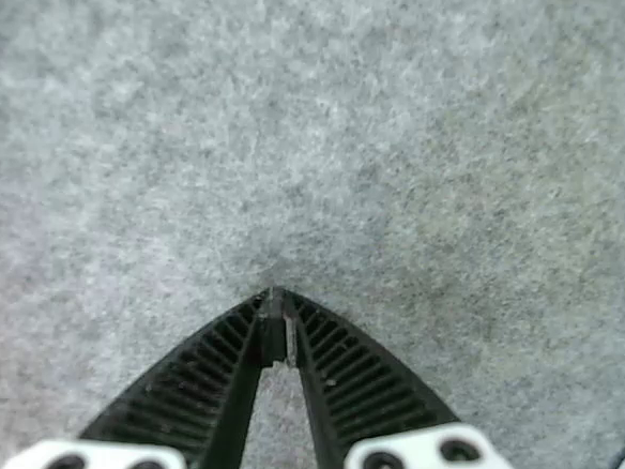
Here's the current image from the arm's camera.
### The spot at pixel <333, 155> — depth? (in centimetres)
14.4cm

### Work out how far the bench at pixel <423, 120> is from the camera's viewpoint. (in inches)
5.6in

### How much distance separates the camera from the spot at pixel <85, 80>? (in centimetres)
13.4cm

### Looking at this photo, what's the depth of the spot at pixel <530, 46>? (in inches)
5.5in

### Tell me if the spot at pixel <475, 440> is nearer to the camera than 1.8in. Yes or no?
No

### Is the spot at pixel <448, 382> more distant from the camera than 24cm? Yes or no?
No

